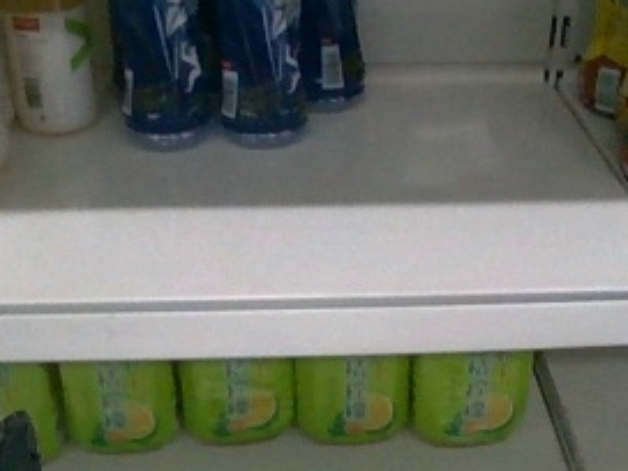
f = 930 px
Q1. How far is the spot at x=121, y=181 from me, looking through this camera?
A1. 66.5 cm from the camera.

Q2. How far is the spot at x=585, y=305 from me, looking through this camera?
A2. 53.6 cm from the camera.

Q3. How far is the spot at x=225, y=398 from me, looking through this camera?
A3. 76.4 cm from the camera.

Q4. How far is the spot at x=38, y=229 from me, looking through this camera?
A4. 60.6 cm from the camera.

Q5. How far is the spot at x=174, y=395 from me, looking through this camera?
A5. 77.4 cm from the camera.

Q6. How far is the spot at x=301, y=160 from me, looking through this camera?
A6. 69.0 cm from the camera.

